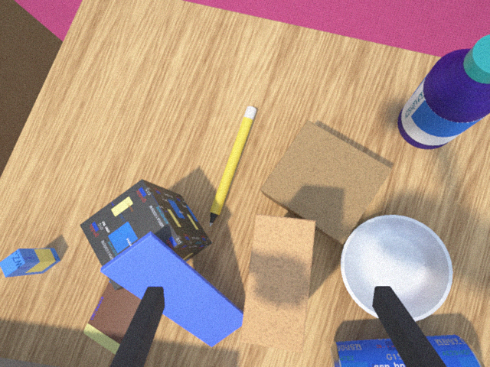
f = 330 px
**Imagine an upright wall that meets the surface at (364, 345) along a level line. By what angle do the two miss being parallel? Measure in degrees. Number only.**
11

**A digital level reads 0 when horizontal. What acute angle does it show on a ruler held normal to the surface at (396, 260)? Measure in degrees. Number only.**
90

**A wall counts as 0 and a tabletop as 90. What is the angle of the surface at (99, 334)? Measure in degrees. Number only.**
90

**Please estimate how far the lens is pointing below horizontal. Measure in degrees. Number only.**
76

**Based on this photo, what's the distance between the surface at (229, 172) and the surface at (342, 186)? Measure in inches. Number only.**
5

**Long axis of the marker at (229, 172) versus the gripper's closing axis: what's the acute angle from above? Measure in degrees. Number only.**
71

